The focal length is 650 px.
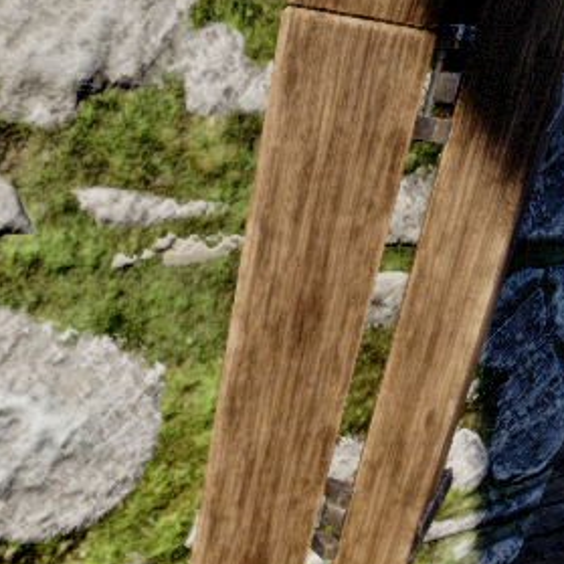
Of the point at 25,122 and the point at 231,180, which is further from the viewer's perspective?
the point at 231,180

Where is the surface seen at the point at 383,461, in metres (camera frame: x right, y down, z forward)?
(0.27, 0.52, 1.90)

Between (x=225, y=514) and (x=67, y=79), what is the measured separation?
3.89 ft

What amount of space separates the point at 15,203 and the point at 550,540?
4464 millimetres

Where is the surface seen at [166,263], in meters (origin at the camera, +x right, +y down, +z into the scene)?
(-0.26, -0.04, 1.40)

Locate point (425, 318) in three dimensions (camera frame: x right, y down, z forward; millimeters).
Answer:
(349, 102, 1784)

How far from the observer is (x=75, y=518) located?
4.83ft

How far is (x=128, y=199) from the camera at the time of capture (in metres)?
1.30

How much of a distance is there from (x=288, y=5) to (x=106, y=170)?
1.64 feet

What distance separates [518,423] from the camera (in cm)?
240

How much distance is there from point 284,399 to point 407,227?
0.54 m

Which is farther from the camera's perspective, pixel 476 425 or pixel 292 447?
pixel 476 425

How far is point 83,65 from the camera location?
117 cm

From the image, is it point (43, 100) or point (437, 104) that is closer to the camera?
point (43, 100)

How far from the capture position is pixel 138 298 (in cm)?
139

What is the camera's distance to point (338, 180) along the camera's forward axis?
5.21 feet

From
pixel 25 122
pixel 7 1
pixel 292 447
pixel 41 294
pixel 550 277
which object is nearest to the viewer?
pixel 7 1

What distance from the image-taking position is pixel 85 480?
1.45 meters

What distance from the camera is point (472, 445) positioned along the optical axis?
90.2 inches

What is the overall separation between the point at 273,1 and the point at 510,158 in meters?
0.66

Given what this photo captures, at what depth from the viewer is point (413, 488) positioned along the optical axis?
188 cm

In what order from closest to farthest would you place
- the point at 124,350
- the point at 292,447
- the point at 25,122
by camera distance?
the point at 25,122, the point at 124,350, the point at 292,447

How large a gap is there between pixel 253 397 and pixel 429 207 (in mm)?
640
